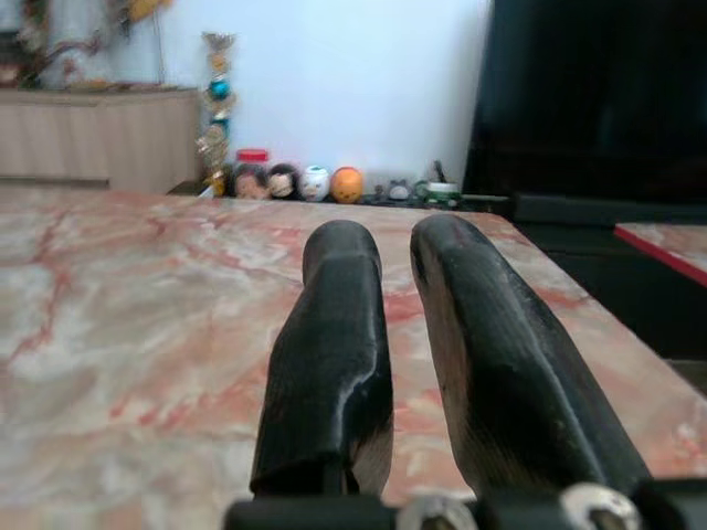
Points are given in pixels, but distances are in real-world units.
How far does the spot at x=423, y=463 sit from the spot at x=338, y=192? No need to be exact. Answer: Straight line: 115 centimetres.
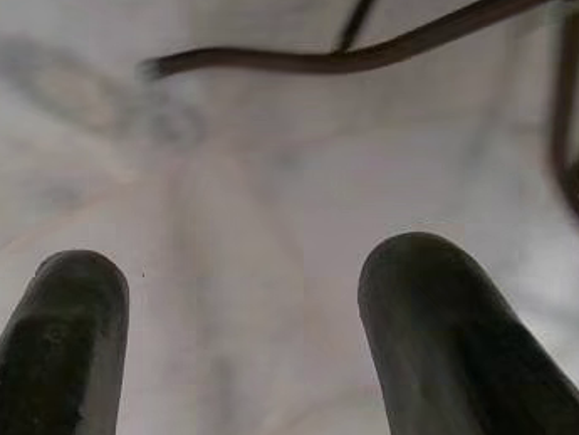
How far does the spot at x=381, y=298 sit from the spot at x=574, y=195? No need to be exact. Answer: Straight line: 63 centimetres.
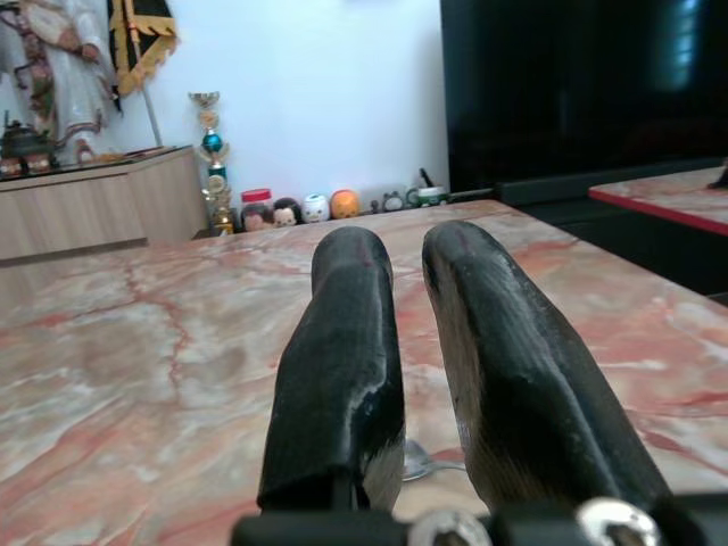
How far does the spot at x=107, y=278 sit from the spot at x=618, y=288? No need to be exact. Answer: Straight line: 77 centimetres.
